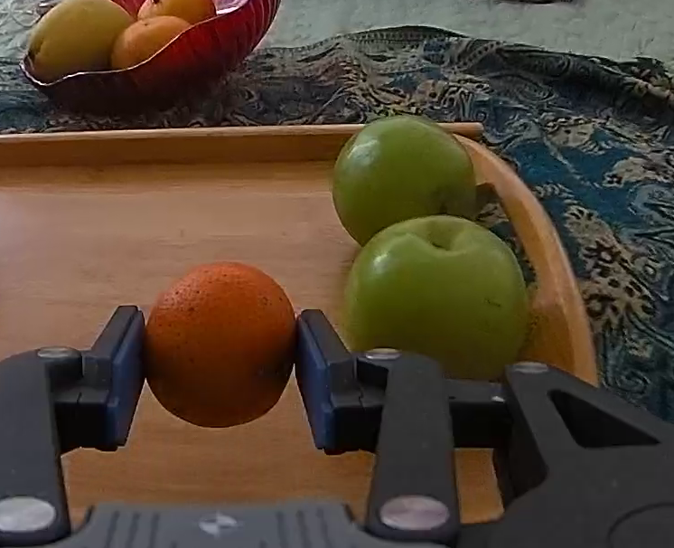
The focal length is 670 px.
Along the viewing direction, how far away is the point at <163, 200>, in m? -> 0.32
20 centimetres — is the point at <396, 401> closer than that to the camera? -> yes
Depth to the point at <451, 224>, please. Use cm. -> 21
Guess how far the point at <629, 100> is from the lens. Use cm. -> 44
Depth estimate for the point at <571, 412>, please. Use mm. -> 87
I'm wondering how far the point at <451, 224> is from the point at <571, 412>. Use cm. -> 12
